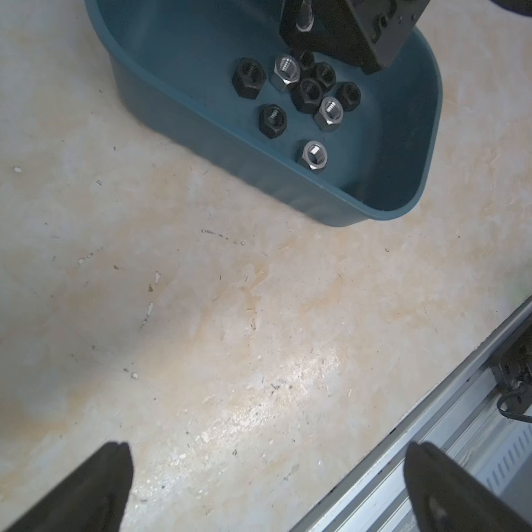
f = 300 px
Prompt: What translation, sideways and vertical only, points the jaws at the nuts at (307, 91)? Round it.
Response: Right: 4 centimetres; up: 11 centimetres

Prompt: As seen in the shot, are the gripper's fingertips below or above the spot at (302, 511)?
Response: Above

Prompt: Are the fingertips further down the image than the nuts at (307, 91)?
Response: Yes

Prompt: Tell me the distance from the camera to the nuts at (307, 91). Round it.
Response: 26 centimetres

